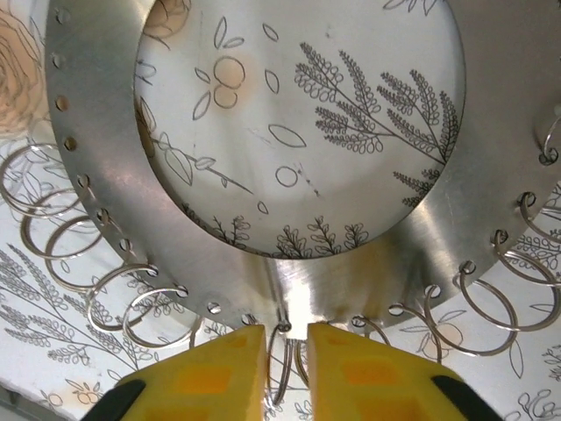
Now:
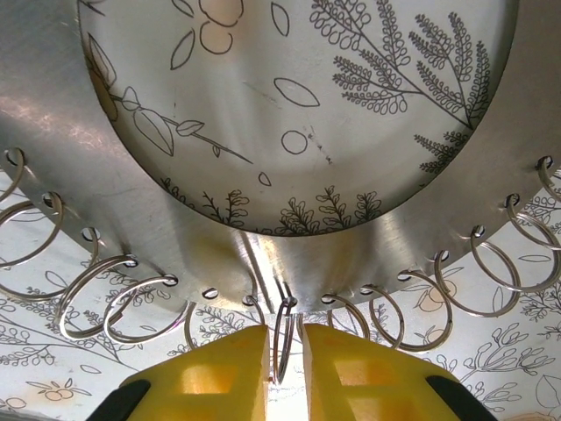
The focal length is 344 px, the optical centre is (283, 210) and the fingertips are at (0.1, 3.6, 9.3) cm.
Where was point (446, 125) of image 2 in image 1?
[422, 163]
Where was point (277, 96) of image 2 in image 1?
[271, 138]
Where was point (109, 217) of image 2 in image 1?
[140, 232]
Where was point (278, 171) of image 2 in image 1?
[273, 201]
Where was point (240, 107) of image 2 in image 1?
[243, 147]
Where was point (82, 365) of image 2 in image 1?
[109, 370]
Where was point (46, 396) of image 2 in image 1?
[78, 398]
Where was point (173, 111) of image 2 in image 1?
[193, 150]
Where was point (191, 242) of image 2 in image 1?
[201, 258]
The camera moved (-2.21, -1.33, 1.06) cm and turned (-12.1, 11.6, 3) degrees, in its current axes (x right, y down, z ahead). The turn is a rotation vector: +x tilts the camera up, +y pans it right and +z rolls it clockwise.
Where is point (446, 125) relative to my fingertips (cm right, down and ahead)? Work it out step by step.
In image 1: (422, 163)
Lens distortion: small
With the camera's turn undone = (422, 163) rotated by (12.1, -11.6, -3) degrees = (347, 85)
Disparity in x = 347 - 446 = -99 px
Pixels from centre = 347 - 283 = 64 px
Depth = (focal length * move right - pixels from centre * move ahead) / disparity = (344 * (-2.21) - 64 * 1.06) / (-99) = (-760.24 - 67.84) / (-99) = -828.08 / (-99) = 8.4 cm
Right of the camera = (x - centre x) * depth / focal length = (446 - 283) * 8.4 / 344 = 4.0 cm
Down from the camera = (y - centre y) * depth / focal length = (125 - 210) * 8.4 / 344 = -2.1 cm
From the fingertips = (right, down, depth) - fingertips = (4.0, -2.1, 8.4) - (0.1, 3.6, 9.3) = (3.9, -5.7, -0.9) cm
Would closing now pinch that exact spot? no
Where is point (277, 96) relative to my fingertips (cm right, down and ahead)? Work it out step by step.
In image 1: (271, 138)
Lens distortion: small
With the camera's turn undone = (271, 138) rotated by (12.1, -11.6, -3) degrees = (190, 56)
Disparity in x = 190 - 277 = -87 px
Pixels from centre = 190 - 283 = -93 px
Depth = (focal length * move right - pixels from centre * move ahead) / disparity = (344 * (-2.21) - (-93) * 1.06) / (-87) = (-760.24 - (-98.58)) / (-87) = -661.66 / (-87) = 7.6 cm
Right of the camera = (x - centre x) * depth / focal length = (277 - 283) * 7.6 / 344 = -0.1 cm
Down from the camera = (y - centre y) * depth / focal length = (96 - 210) * 7.6 / 344 = -2.5 cm
From the fingertips = (right, down, depth) - fingertips = (-0.1, -2.5, 7.6) - (0.1, 3.6, 9.3) = (-0.2, -6.1, -1.7) cm
Would closing now pinch that exact spot? no
